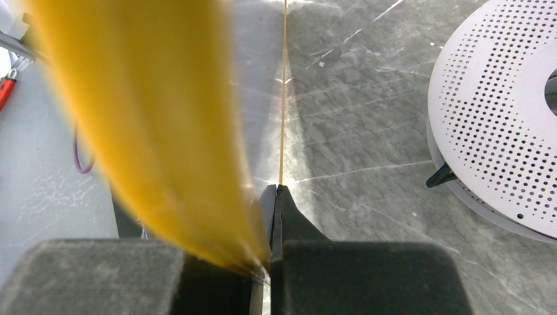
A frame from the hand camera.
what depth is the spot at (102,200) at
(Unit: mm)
466 millimeters
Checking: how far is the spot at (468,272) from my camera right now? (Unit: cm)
24.2 centimeters
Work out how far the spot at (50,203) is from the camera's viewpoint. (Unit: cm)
53.1 centimeters
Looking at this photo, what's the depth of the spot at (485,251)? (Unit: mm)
241 millimeters
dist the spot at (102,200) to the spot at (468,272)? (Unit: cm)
51.1 centimeters
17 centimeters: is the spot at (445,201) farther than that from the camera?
Yes
